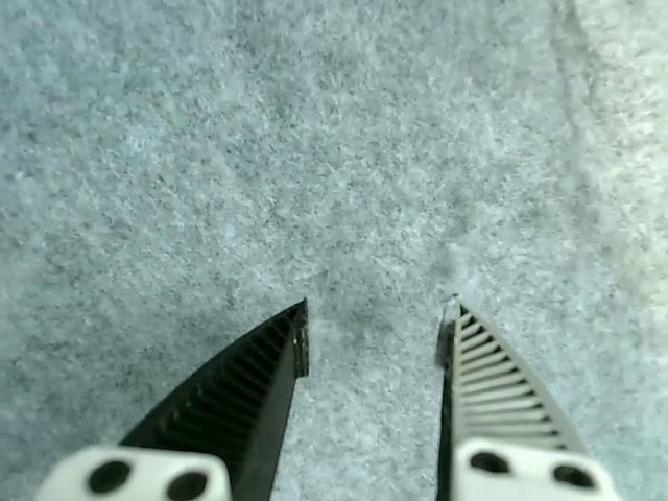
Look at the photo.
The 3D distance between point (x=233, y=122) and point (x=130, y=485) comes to 0.091m.
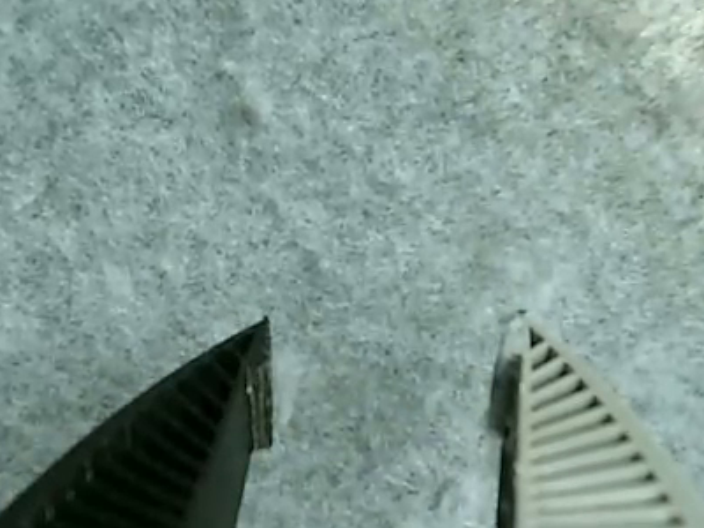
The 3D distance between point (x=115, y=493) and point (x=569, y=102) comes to 0.100m.
